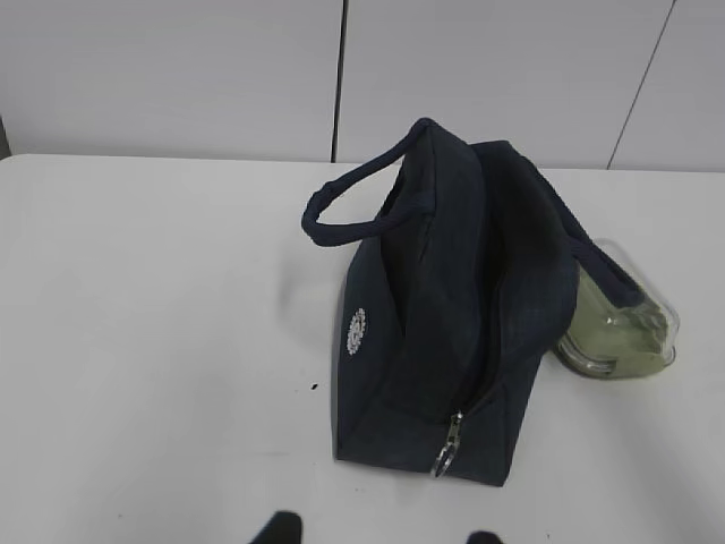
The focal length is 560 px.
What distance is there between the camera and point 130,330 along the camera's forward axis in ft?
1.602

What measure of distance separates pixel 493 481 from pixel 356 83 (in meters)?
0.484

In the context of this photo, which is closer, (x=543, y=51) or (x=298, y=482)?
(x=298, y=482)

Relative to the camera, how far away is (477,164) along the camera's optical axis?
1.171 ft

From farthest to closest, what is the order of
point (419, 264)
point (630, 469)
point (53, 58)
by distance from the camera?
1. point (53, 58)
2. point (630, 469)
3. point (419, 264)

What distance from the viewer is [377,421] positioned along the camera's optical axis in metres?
0.373

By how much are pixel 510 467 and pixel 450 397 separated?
105mm

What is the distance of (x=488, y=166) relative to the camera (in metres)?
0.364

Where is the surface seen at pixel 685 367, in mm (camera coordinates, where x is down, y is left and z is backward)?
(107, -303, -527)

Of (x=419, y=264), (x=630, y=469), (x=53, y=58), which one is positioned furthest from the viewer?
(x=53, y=58)

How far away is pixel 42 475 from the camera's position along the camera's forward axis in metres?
0.381

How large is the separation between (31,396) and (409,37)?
1.743 ft

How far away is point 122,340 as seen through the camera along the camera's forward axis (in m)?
0.479

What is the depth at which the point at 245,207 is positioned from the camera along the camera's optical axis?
0.648 meters

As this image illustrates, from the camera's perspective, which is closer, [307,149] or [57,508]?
[57,508]

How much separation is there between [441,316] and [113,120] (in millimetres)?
544

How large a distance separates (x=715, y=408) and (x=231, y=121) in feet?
1.978

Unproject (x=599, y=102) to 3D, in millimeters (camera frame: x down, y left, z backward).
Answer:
(-202, -318, -752)

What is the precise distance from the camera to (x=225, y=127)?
711 mm

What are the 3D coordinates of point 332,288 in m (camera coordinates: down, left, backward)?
(0.035, 0.030, -0.557)

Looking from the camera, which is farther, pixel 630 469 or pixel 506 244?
pixel 630 469

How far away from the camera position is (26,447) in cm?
39.5

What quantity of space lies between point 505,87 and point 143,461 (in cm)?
59.3
